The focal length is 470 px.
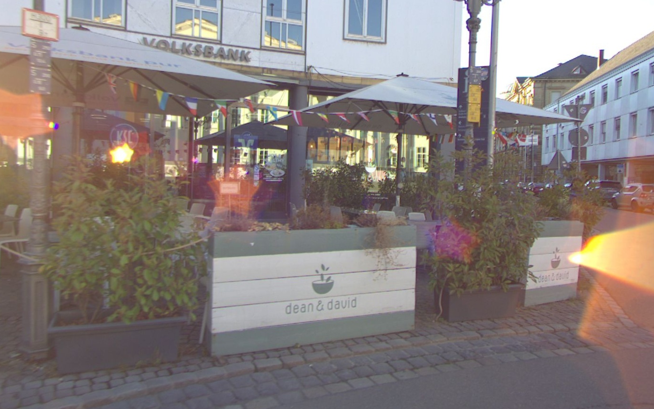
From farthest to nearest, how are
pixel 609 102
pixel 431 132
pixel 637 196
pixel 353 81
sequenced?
pixel 609 102, pixel 637 196, pixel 353 81, pixel 431 132

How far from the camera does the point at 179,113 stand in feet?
30.2

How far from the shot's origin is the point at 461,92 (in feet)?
20.3

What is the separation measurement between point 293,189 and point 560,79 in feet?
243

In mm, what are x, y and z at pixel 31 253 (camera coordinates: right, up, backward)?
(-2270, -358, -3505)

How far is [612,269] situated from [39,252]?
8.74 metres

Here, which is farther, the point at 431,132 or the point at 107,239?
the point at 431,132

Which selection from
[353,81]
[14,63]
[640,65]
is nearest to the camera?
[14,63]

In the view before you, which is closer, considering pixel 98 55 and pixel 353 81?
pixel 98 55

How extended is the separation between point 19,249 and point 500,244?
439cm

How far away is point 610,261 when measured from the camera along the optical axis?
9.32 metres

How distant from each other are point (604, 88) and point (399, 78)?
4853cm

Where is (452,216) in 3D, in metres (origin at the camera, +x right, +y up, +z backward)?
(1.34, -0.12, -5.16)

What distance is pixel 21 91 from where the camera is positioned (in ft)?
25.1

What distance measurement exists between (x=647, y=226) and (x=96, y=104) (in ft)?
56.1

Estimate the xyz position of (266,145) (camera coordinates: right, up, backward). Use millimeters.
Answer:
(-2600, 2442, -19984)

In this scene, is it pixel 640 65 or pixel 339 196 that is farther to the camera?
pixel 640 65

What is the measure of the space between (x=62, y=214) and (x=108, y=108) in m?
6.26

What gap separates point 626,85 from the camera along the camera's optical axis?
142 feet

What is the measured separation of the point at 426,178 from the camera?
415 inches

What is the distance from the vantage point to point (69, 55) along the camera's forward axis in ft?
15.0

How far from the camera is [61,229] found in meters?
3.42

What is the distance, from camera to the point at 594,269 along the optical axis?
8.37 m
